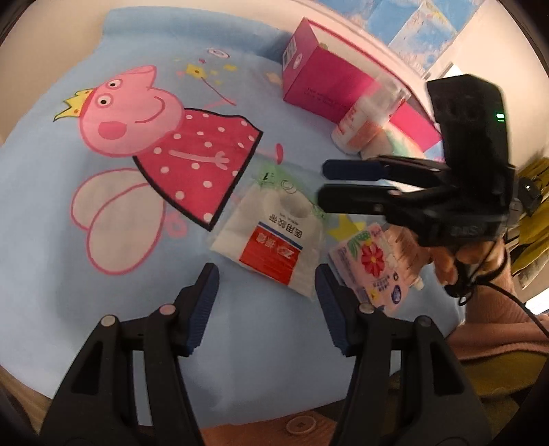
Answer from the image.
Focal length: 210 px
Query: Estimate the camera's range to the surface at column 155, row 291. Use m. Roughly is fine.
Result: About 0.10 meters.
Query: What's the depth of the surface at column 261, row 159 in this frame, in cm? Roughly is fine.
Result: About 18 centimeters.
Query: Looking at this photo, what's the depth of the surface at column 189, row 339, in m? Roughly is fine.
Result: About 0.07 meters.
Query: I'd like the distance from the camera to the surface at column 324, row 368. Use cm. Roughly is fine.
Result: About 12 centimeters.
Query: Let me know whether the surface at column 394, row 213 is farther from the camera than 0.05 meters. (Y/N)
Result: Y.
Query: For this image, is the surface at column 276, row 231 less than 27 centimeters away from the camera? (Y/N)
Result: Y.
